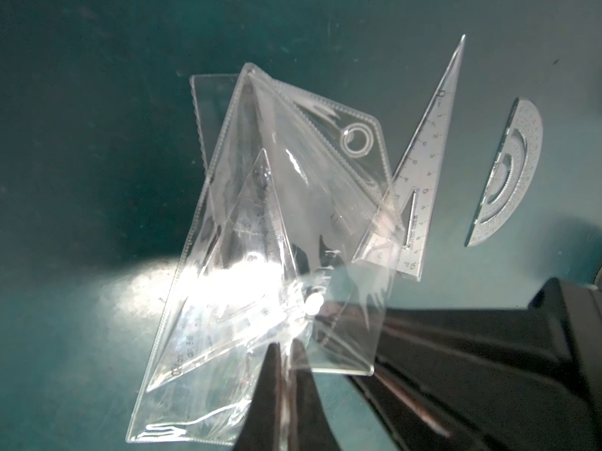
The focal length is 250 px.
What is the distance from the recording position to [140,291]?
0.10 m

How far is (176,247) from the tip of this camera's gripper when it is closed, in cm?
5.8

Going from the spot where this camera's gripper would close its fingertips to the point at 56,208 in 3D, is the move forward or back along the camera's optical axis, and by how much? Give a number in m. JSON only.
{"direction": "back", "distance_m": 0.022}

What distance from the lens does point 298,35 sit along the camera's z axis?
0.09 meters

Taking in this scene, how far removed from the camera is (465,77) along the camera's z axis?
0.14m

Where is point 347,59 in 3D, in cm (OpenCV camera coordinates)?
(1.8, -6.3, 10.2)

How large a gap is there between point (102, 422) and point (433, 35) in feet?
0.73

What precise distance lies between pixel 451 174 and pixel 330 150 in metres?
0.09

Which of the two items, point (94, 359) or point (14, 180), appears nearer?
point (14, 180)

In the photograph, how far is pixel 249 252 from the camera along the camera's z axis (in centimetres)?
10.7

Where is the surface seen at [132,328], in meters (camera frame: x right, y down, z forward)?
(-0.070, 0.040, 0.100)

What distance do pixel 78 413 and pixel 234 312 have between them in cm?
7.6

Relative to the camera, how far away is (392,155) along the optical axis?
5.20 inches

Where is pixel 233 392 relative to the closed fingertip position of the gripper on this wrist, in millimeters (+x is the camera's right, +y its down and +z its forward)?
(-26, 30, 30)

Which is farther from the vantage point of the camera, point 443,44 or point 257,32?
point 443,44

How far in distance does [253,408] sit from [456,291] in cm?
20.3

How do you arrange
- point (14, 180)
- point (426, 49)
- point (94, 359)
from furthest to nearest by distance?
point (426, 49) > point (94, 359) > point (14, 180)

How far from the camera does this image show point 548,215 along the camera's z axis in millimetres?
244

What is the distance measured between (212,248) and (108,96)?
0.06 m

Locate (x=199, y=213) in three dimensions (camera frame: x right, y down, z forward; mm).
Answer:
(-40, -4, 95)

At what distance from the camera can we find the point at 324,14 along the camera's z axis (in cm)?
9.2

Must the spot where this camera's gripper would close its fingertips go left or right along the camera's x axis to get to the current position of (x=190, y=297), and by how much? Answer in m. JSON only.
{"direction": "left", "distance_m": 0.040}

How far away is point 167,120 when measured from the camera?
3.16 inches

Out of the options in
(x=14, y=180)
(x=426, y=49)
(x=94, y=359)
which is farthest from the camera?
(x=426, y=49)

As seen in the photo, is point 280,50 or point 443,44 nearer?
point 280,50

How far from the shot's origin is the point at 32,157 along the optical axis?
0.221 feet

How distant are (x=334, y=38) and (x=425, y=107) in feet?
0.20
